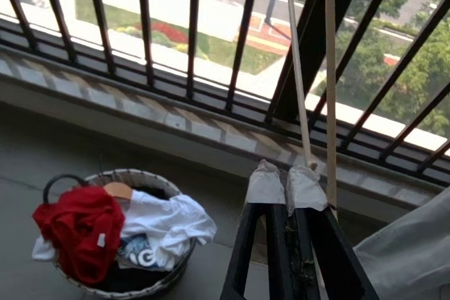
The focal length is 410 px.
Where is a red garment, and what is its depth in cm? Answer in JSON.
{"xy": [84, 216], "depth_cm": 99.9}
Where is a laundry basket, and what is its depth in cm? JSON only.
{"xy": [129, 284], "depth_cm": 104.5}
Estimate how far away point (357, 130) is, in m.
1.220
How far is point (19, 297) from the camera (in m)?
1.284
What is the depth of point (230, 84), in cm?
116.4
